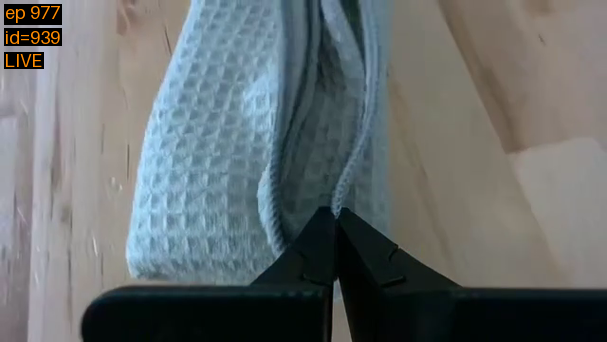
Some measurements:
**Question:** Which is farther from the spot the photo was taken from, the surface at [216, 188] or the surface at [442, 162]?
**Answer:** the surface at [442, 162]

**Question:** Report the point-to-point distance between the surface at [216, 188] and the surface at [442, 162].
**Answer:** 4.1 inches

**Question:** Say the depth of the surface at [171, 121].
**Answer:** 5.0 inches

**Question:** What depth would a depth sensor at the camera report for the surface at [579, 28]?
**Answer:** 6.5 inches

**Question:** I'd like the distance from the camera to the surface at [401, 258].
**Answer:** 2.7 inches

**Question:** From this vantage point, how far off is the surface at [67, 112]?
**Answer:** 6.0 inches

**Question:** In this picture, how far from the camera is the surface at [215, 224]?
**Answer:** 4.6 inches

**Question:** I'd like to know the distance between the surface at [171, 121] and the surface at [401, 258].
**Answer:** 4.2 inches

